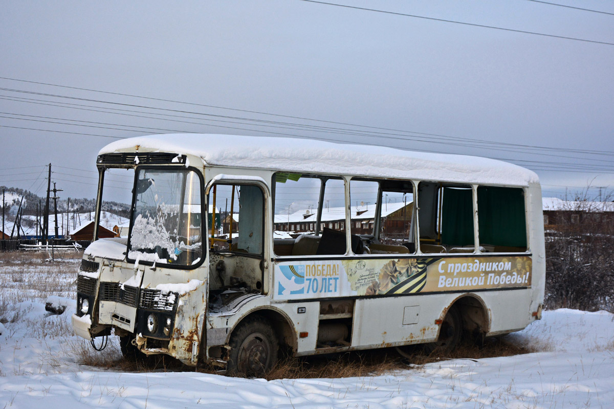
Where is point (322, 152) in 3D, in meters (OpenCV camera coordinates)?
(0.19, -0.66, 6.78)

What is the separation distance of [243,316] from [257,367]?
0.72m

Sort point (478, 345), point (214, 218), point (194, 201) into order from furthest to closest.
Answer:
point (478, 345)
point (214, 218)
point (194, 201)

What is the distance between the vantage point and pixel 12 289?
13.7 meters

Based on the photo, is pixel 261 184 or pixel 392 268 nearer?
pixel 261 184

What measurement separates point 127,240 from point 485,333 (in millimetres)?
5545

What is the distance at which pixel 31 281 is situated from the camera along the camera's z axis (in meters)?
16.5

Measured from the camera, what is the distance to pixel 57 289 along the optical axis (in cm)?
1440

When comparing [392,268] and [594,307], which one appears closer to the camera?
[392,268]

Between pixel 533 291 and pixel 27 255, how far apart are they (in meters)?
37.1

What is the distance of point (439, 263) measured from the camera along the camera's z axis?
7.77 metres

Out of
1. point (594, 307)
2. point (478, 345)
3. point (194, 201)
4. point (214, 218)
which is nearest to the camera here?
point (194, 201)

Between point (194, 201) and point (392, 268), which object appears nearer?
point (194, 201)

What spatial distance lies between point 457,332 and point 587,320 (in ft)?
13.5

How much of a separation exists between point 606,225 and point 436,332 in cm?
1148

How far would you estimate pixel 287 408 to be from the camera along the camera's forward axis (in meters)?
4.75

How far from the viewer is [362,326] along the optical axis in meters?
6.91

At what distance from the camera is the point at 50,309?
32.1ft

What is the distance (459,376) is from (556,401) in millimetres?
1414

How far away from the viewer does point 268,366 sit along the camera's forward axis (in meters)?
6.29

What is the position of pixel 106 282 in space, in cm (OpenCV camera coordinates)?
(-235, 92, 624)

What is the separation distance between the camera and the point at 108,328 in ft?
21.3

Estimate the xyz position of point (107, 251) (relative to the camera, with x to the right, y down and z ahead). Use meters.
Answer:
(-2.40, 0.56, 6.39)
